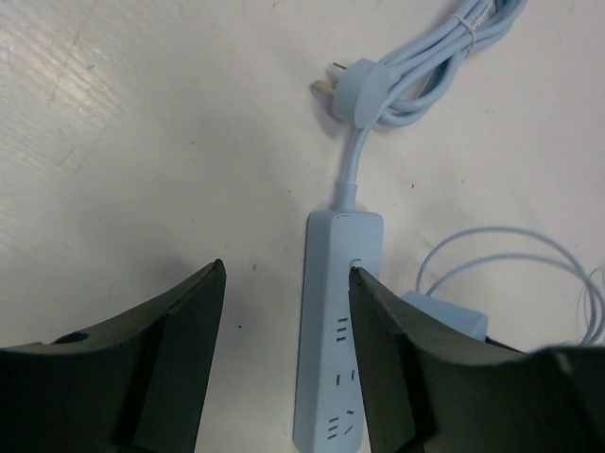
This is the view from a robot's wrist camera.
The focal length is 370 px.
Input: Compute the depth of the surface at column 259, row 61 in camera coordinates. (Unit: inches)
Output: Approx. 8.1 inches
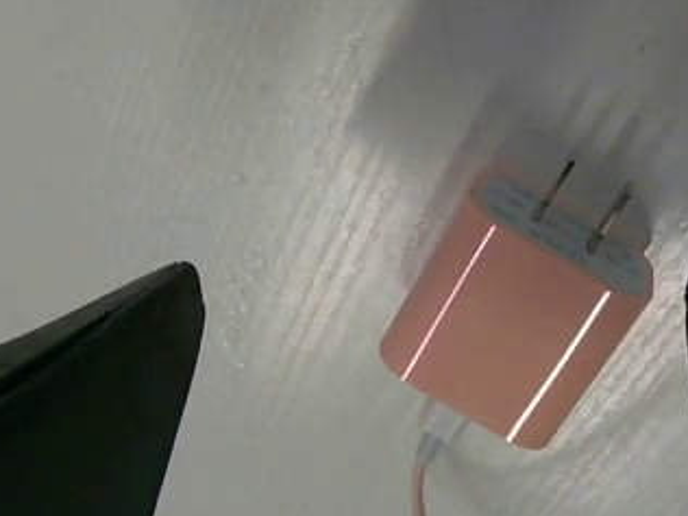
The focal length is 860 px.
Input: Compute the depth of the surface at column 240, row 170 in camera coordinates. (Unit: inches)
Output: Approx. 8.1 inches
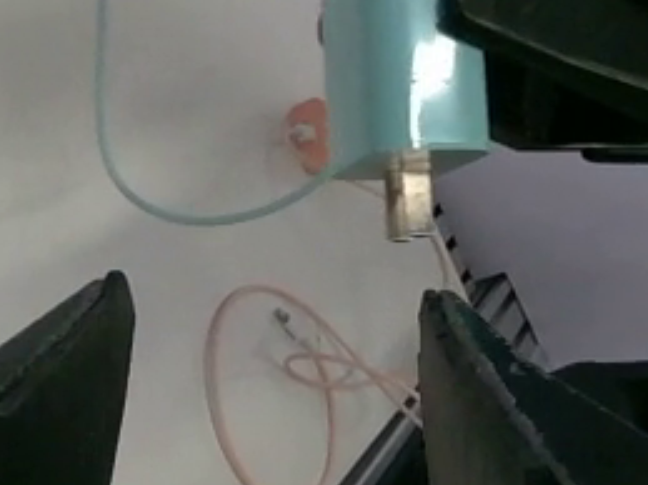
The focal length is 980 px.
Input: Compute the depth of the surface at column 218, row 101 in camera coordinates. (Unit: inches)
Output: Approx. 21.4 inches
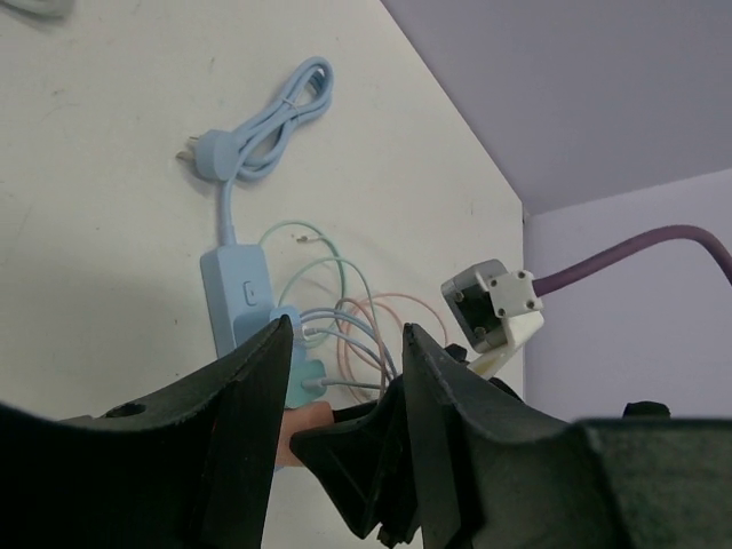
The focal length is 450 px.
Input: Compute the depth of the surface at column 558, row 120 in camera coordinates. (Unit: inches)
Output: Approx. 31.1 inches
